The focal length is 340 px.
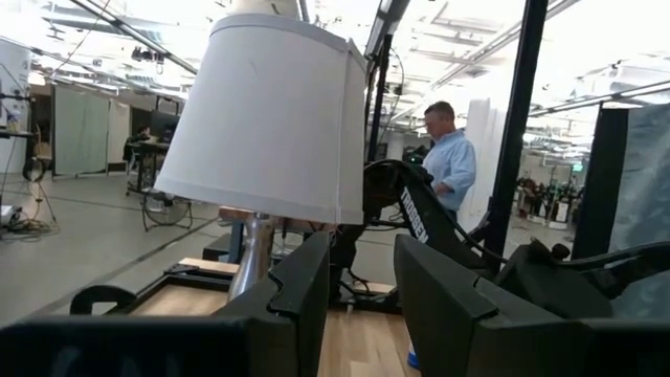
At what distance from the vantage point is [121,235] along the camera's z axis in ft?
12.405

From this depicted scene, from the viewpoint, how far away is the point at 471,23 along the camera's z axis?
4126 mm

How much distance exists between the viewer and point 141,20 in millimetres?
4802

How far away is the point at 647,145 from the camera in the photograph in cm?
189.6

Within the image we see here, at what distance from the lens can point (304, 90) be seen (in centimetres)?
34.3

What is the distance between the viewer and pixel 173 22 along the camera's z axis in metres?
4.761

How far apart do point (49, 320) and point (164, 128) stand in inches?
225.73

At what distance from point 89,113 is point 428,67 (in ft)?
17.027

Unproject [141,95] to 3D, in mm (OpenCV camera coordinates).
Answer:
(-3205, -1568, 5506)

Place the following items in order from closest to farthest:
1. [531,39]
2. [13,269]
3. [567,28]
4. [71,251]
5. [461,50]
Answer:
[531,39] → [13,269] → [71,251] → [567,28] → [461,50]

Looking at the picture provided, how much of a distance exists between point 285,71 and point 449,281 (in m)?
0.310

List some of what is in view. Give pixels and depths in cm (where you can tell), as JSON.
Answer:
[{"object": "person", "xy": [448, 162]}, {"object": "lampshade", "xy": [266, 115], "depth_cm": 33.3}]

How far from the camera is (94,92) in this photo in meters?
5.309

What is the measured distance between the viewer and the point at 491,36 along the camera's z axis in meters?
4.317

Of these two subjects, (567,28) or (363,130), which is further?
(567,28)

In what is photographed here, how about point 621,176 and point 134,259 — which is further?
point 134,259

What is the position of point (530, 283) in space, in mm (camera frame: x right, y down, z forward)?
(145, 69, 253)

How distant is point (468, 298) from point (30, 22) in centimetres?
665.8
